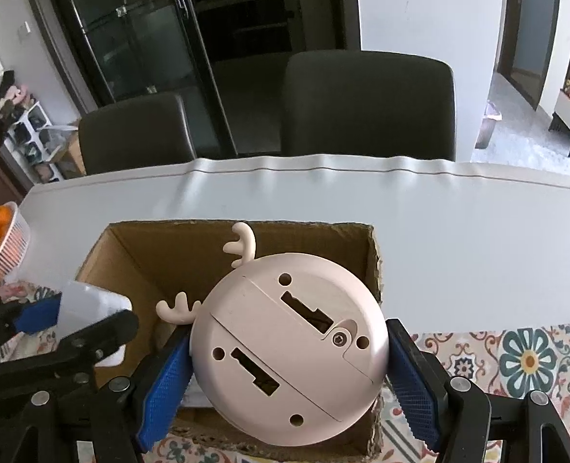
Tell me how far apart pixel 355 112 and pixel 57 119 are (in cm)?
189.5

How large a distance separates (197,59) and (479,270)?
145.7 centimetres

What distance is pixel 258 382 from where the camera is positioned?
0.285 ft

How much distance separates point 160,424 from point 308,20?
1504mm

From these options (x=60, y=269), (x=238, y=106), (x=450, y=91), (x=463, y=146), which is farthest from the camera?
(x=238, y=106)

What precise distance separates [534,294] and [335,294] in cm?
36.0

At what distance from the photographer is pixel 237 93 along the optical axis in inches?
94.04

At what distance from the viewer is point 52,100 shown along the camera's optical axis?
1311 millimetres

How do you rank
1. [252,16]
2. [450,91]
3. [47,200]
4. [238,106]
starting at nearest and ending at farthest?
[450,91] < [47,200] < [238,106] < [252,16]

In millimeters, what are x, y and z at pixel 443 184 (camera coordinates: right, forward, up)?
(246, 416, 75)

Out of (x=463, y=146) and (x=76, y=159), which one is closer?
(x=463, y=146)

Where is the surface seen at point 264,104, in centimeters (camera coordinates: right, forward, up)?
(-16.2, 216.7, 98.2)

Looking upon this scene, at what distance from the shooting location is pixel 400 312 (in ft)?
1.007

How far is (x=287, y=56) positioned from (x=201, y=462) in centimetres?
337.0

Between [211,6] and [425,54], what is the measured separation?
252.8 centimetres

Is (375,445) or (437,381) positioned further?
(375,445)

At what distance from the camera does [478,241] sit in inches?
13.53

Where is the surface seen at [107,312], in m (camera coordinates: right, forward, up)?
(-0.103, 0.147, -0.046)

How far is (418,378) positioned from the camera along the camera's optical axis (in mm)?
72

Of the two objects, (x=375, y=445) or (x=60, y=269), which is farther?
(x=60, y=269)

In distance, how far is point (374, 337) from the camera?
0.091 m

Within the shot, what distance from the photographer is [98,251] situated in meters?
0.231

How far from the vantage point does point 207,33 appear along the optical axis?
263.2cm
